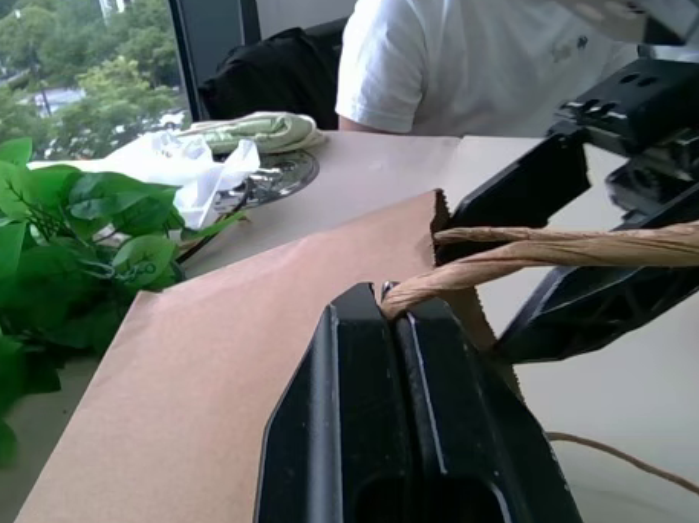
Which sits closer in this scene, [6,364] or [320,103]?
[6,364]

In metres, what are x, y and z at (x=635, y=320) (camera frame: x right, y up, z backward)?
(0.071, -0.015, -0.150)

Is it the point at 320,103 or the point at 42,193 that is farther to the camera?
the point at 320,103

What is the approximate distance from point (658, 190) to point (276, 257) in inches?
4.87

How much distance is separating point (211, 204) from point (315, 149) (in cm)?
23.6

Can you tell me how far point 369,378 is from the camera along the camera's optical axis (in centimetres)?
6.6

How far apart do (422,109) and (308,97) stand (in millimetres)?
170

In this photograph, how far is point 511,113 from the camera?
0.89 meters

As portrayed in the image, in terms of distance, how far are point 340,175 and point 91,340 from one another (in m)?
0.36

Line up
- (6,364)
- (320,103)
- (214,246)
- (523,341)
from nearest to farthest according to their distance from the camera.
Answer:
(523,341), (6,364), (214,246), (320,103)

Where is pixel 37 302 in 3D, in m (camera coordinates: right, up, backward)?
(-0.196, -0.026, -0.369)

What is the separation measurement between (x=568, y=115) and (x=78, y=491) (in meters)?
0.20

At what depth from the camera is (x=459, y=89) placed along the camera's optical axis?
0.87m

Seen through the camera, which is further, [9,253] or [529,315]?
[9,253]

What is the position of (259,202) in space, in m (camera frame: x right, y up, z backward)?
(-0.092, 0.059, -0.610)

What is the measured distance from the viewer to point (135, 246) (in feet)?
1.31

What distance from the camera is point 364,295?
0.08 m

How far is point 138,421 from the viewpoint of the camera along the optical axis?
16.7 centimetres

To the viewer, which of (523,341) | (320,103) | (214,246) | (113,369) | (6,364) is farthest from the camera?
(320,103)

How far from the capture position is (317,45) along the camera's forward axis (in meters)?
0.92

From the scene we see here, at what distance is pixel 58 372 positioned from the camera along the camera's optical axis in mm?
382

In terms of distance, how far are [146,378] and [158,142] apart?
520mm

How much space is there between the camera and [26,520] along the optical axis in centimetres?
15.1
